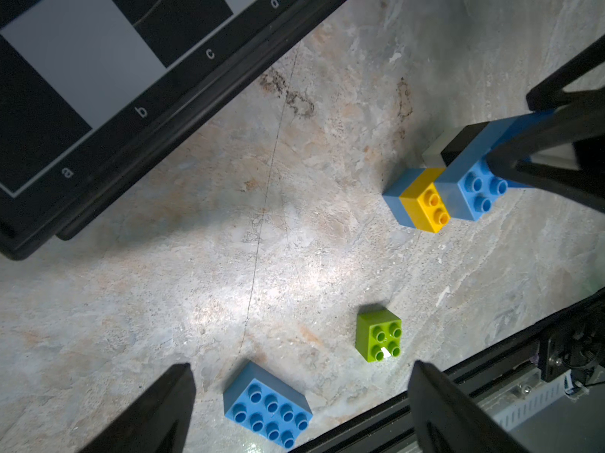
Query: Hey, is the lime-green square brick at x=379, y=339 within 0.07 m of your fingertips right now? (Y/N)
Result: N
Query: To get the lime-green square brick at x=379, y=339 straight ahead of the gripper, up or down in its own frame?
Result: down
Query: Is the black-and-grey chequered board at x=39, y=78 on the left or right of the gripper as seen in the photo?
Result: left
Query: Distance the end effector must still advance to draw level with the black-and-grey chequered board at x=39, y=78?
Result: ~5.2 cm
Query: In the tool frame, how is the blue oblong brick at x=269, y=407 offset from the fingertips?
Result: left by 2.2 cm, down by 10.1 cm, forward by 4.7 cm
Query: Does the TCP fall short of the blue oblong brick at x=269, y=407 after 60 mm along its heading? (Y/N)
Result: N
